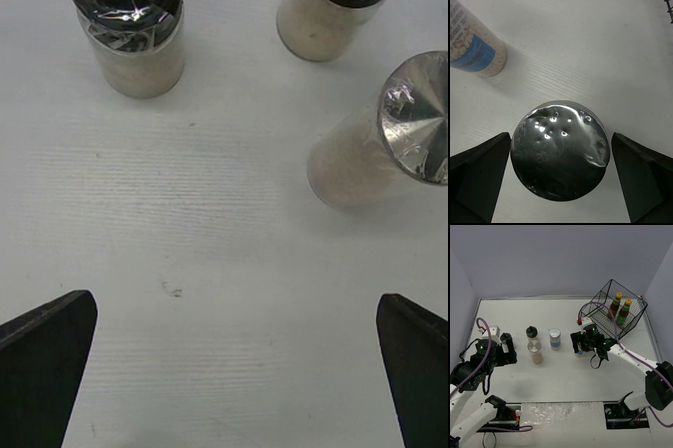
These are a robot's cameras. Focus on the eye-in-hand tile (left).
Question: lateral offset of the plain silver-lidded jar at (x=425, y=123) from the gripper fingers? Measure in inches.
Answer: Close to 3 inches right.

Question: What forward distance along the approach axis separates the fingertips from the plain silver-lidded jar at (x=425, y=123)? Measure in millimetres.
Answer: Approx. 111 millimetres.

